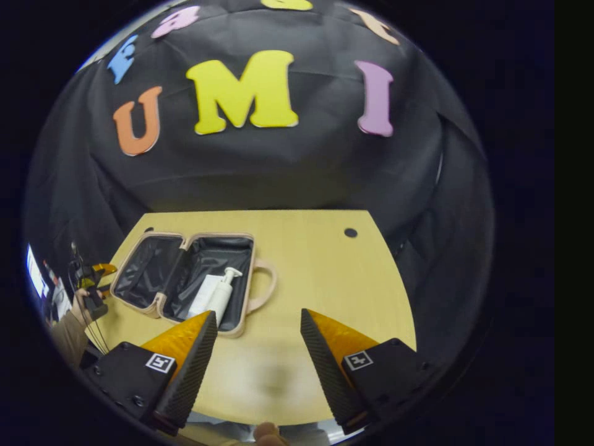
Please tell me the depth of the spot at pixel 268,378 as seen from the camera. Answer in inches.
roughly 12.3 inches

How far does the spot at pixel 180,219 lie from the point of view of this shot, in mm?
roughly 764 millimetres

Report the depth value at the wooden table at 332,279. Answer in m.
roughly 0.561 metres

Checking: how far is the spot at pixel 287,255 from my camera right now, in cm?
roughly 63.1 centimetres

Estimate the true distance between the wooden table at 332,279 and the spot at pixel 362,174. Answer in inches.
roughly 18.6 inches

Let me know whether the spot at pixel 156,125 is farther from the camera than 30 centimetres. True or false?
true

